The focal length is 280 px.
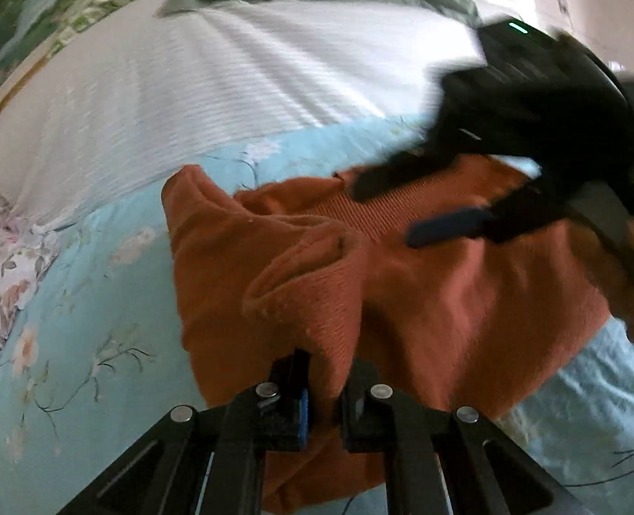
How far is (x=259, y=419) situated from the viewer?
65mm

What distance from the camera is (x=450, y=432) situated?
6.0cm

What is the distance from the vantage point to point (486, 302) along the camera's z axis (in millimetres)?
169

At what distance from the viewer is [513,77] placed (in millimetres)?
69

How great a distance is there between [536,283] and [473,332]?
77 mm

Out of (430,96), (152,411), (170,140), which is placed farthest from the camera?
(430,96)

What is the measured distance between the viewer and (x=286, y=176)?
0.375 m

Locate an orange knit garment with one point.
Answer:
(444,303)

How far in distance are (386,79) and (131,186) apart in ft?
1.679

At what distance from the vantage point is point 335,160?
15.13 inches

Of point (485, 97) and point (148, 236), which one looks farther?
point (148, 236)

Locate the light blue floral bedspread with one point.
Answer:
(79, 322)

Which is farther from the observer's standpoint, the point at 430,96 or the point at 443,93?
the point at 430,96

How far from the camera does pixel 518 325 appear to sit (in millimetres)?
153

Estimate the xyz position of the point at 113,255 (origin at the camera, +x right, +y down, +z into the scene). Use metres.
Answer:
(-0.286, -0.004, 0.319)

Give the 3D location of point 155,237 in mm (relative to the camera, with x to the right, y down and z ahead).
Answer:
(-214, -28, 329)

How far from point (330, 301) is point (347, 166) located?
1.027ft

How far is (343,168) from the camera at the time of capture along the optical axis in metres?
0.367

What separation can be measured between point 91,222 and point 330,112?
48.4cm

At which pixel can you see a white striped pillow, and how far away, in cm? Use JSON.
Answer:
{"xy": [192, 94], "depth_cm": 37.1}
